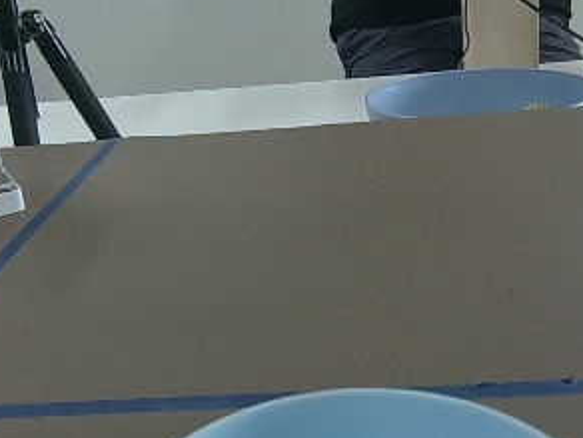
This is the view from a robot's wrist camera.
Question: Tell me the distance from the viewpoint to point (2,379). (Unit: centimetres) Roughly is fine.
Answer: around 37 centimeters

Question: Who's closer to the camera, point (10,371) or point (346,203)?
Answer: point (10,371)

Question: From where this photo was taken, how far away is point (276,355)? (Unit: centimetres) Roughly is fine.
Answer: around 37 centimeters

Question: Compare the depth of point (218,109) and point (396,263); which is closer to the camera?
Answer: point (396,263)

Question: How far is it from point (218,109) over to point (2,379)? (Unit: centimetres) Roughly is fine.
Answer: around 93 centimeters

